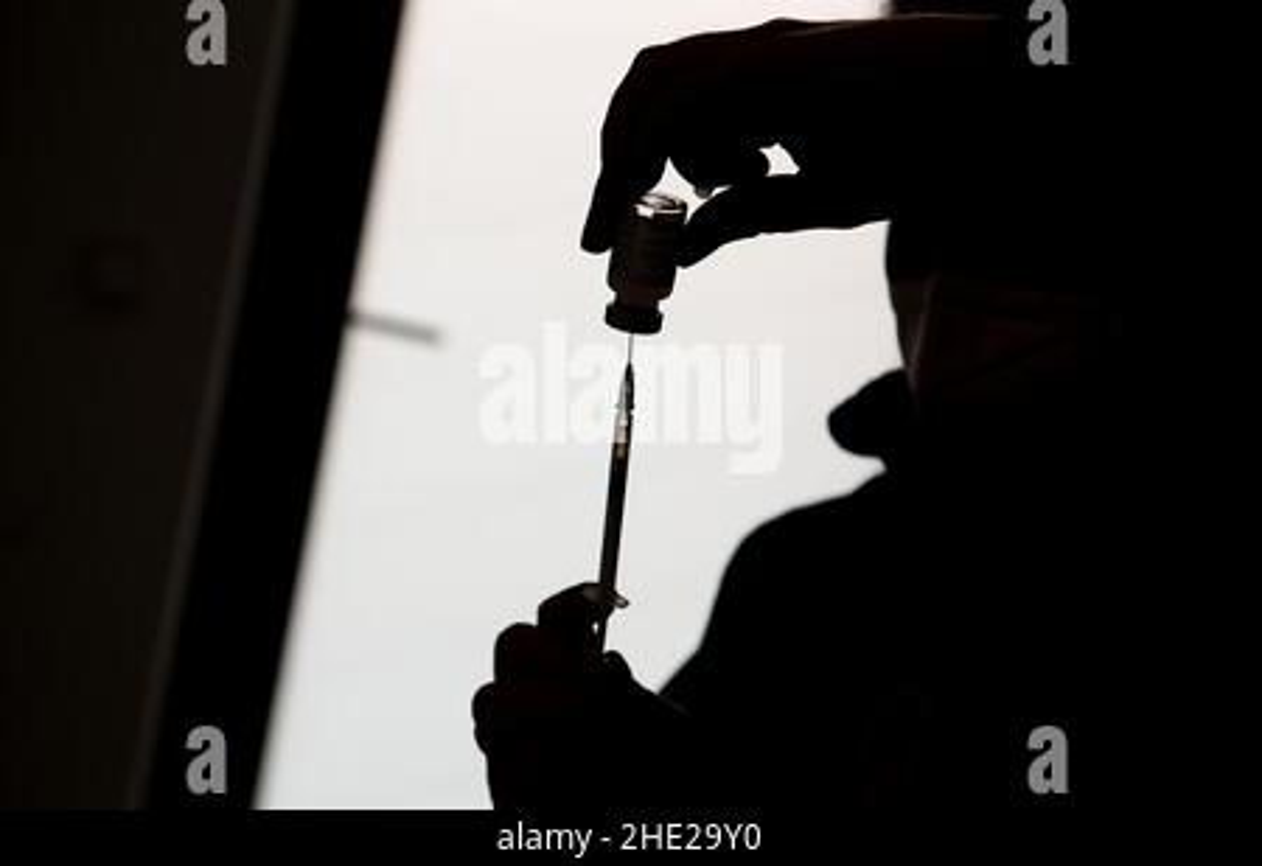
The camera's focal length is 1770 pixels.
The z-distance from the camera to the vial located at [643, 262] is 44.9cm.
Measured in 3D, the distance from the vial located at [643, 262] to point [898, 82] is 8.0cm.
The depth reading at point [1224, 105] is 37.1cm.
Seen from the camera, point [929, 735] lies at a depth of 42.3cm.
